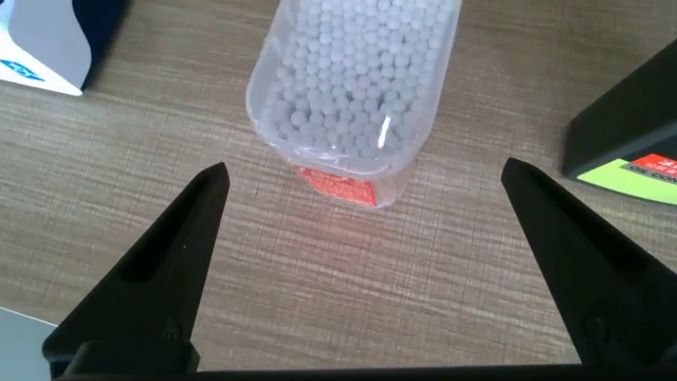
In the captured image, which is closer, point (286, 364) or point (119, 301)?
point (119, 301)

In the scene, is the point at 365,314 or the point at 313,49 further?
the point at 365,314

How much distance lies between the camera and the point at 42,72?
188mm

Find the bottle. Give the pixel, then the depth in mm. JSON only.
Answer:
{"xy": [624, 138], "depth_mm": 128}

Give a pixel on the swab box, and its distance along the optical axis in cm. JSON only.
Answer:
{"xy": [354, 106], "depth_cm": 10.8}

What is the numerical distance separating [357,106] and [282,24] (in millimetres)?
39

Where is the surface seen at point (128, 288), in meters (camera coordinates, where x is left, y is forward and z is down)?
(0.043, 0.071, 0.021)

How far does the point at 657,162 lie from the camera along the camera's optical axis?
0.421 ft

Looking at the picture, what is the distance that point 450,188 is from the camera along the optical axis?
0.171 m

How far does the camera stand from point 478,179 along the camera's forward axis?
0.560ft

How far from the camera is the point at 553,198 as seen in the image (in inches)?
3.58

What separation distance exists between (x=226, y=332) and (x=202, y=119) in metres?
0.116

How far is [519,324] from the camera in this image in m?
0.155

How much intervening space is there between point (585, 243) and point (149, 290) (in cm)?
9.8

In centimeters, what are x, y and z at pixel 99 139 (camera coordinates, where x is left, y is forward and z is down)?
(13.7, 19.8, -2.8)

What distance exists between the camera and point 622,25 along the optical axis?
0.589 feet

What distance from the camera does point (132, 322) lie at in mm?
65

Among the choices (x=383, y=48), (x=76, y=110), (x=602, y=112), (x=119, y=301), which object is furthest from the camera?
(x=76, y=110)

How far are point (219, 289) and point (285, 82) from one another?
0.114 m
